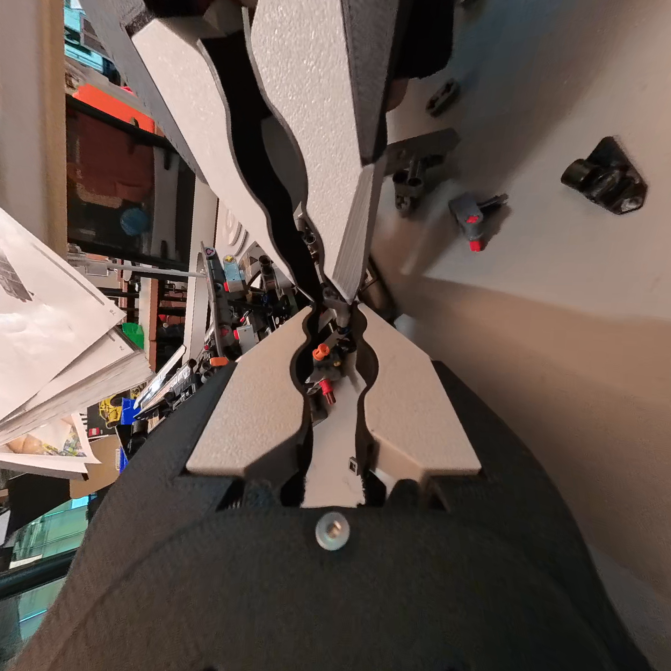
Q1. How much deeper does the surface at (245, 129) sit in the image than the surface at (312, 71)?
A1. Roughly 2.4 cm.

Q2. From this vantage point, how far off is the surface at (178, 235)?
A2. Depth: 115.0 cm.

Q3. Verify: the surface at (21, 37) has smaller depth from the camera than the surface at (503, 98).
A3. no

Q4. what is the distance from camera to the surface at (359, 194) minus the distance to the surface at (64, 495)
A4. That's about -144.5 cm.

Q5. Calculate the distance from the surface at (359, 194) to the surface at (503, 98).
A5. ~8.3 cm

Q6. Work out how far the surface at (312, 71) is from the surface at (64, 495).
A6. approx 227.1 cm

